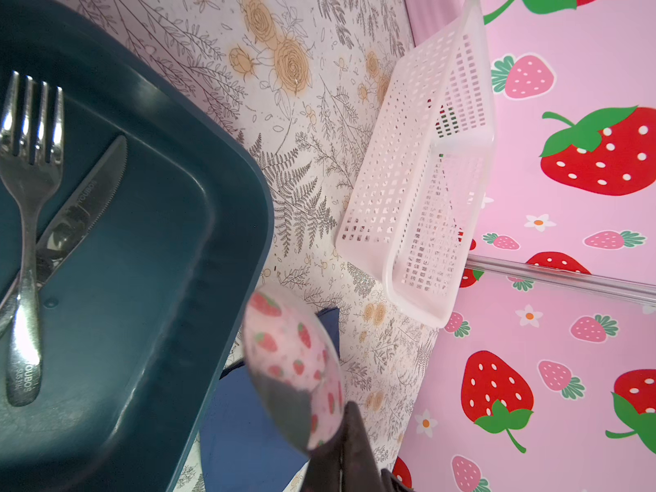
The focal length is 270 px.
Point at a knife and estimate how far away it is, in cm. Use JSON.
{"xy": [84, 207], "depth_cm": 16.3}
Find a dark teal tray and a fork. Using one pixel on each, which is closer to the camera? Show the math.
Dark teal tray: at (152, 288), depth ≈ 20.2 cm
Fork: at (32, 181), depth ≈ 14.6 cm
Comparison: 14.6 < 20.2
Closer to the camera: fork
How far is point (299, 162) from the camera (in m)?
0.292
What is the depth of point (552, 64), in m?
0.409
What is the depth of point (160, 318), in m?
0.209
